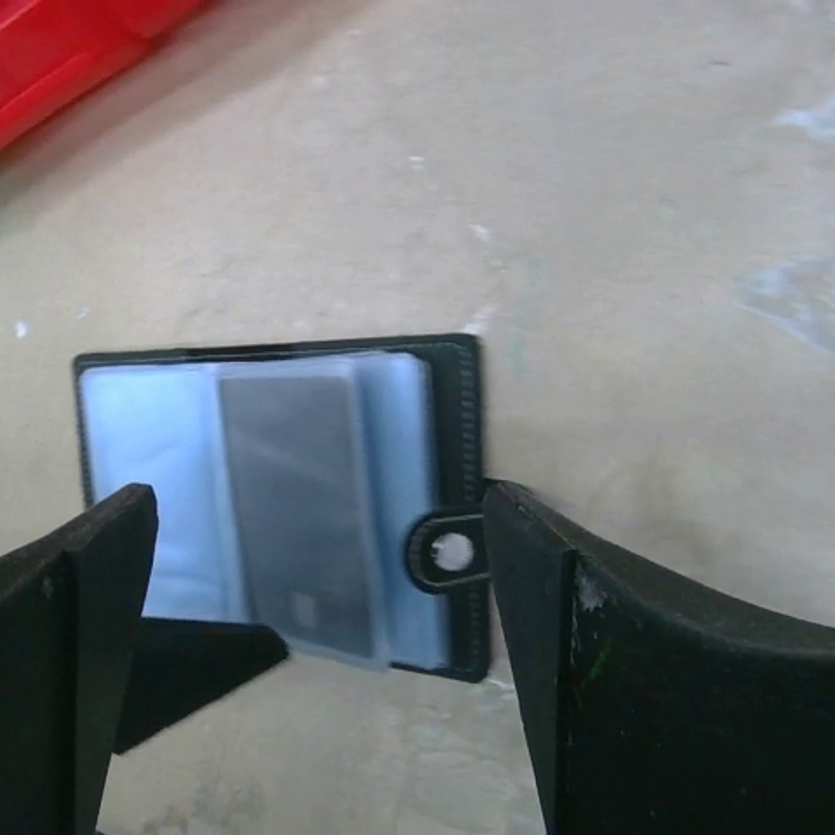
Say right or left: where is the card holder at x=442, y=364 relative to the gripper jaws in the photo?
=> right
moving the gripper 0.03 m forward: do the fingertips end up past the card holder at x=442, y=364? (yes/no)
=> no
